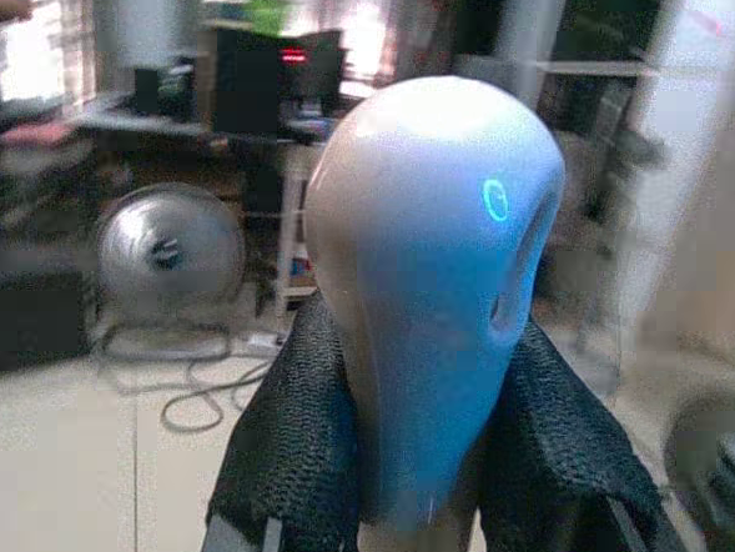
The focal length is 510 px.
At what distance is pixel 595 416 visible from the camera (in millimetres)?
64

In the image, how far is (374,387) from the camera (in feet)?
0.200

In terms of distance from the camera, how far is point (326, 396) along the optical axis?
0.063 metres

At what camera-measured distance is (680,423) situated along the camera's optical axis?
3.013ft

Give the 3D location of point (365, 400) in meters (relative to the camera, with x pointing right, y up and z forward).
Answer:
(0.000, -0.015, 0.063)

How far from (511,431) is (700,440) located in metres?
1.018

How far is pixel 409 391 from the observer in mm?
60

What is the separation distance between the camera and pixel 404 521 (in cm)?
7.4

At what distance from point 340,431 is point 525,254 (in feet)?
0.101

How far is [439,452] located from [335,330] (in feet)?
0.068

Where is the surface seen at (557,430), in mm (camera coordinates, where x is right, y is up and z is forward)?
(23, -19, 62)

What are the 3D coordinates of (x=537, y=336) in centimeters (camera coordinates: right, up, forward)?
(2.5, -0.9, 7.4)

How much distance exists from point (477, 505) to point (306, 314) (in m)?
0.038

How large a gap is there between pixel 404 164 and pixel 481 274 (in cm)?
1.5

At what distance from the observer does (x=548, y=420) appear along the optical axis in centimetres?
6.4

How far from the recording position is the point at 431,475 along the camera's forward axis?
0.067 m

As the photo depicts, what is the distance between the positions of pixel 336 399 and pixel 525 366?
26 millimetres

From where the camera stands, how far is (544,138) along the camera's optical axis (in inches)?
2.60
